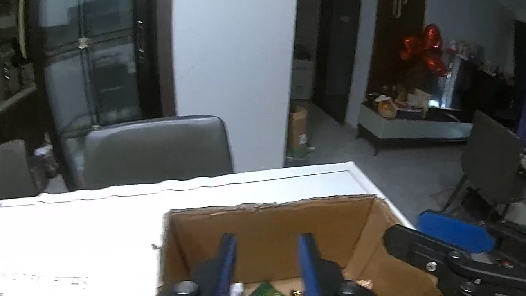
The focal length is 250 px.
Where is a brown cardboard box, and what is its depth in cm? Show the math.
Location: (296, 139)
Endpoints: (296, 151), (299, 105)
Span in pixels = sqrt((299 - 296)^2 + (151 - 105)^2) = 46 px
Actual span ≈ 27.5 cm
Distance = focal length * actual span / span in pixels = 250 * 27.5 / 46 = 149.5 cm
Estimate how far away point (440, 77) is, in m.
2.279
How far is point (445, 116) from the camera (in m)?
2.295
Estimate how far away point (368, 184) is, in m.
0.559
